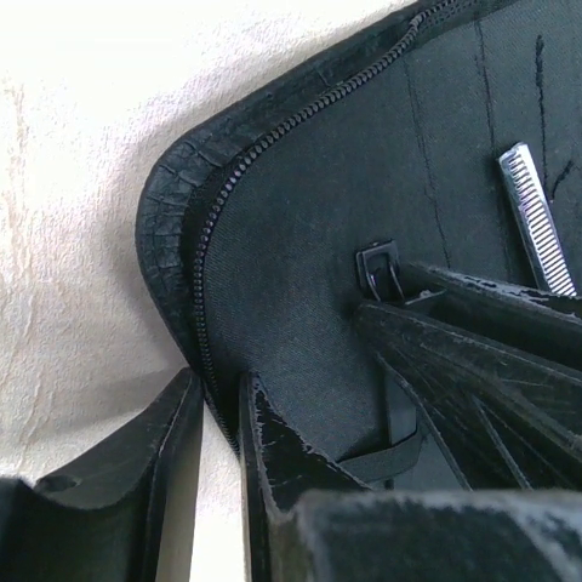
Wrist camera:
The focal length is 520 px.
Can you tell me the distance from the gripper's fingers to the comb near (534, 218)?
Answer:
0.111 m.
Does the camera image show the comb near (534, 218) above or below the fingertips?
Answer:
Above.
